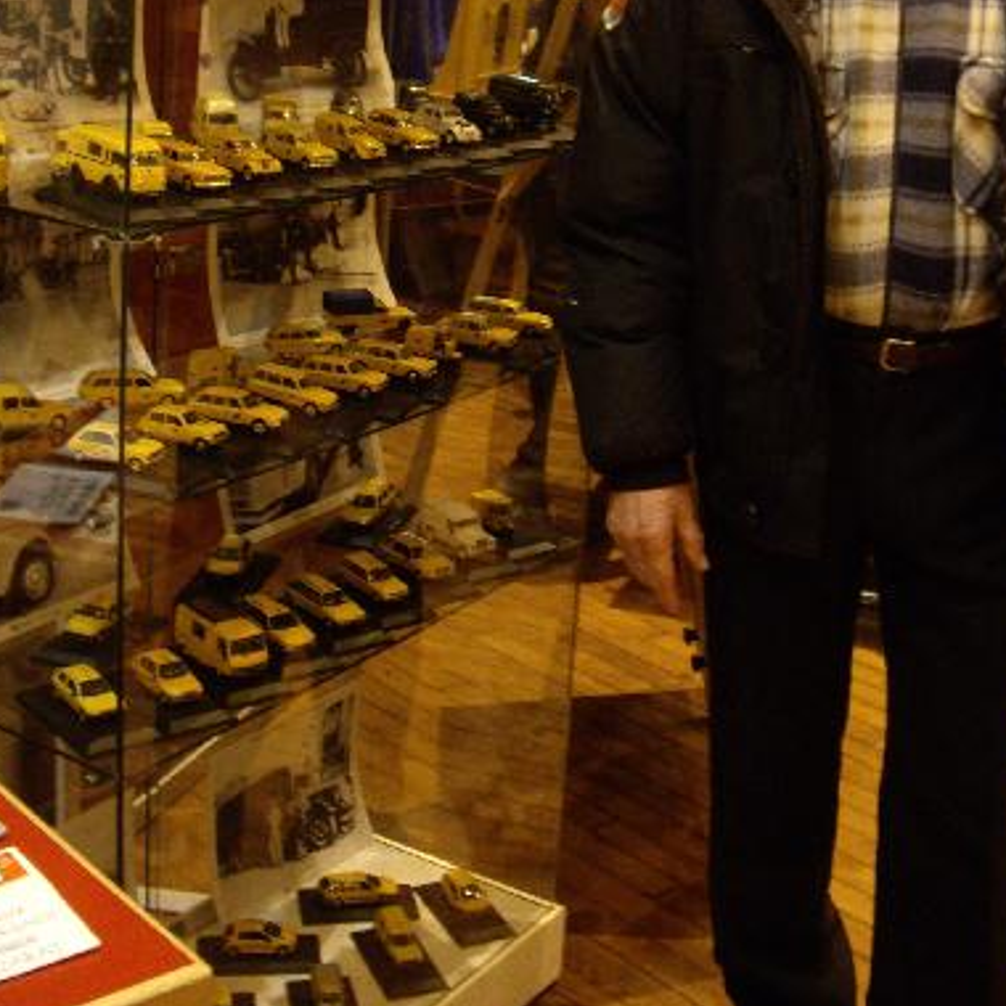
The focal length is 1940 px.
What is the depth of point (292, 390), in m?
1.858
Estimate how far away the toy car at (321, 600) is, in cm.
203.5
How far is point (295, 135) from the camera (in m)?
1.780
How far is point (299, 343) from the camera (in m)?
2.178
